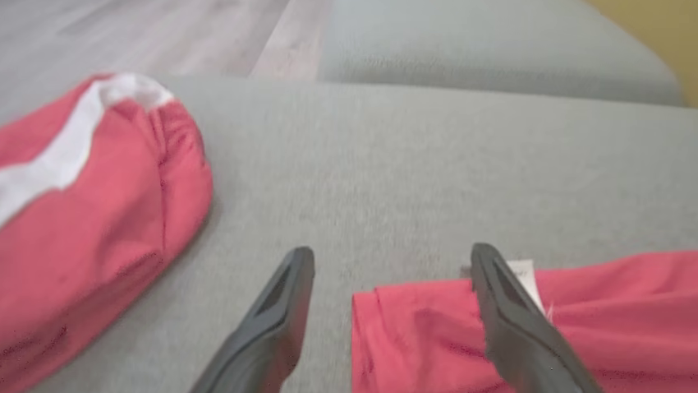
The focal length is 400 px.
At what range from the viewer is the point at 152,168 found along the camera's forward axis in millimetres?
221

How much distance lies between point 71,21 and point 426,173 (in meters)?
1.827

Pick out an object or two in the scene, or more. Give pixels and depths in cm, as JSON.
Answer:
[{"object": "garment", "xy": [686, 371], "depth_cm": 15.0}]

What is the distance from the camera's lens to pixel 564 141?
306 millimetres

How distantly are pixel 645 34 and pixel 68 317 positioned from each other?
93.5cm

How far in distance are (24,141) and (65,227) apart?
8.7 cm

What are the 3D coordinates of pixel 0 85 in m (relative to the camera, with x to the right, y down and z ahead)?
(-0.955, -0.303, 1.180)

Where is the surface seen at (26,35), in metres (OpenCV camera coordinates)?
(-1.104, -0.551, 1.480)

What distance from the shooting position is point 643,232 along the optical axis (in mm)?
222

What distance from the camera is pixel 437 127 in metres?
0.320

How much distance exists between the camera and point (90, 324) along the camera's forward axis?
17.4 cm

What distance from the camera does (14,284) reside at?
0.154 m

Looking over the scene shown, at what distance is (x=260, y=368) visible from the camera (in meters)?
0.071

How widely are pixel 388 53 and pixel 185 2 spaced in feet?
5.377

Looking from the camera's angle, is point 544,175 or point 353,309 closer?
point 353,309

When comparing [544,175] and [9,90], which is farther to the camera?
[9,90]

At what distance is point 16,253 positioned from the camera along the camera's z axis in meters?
0.162
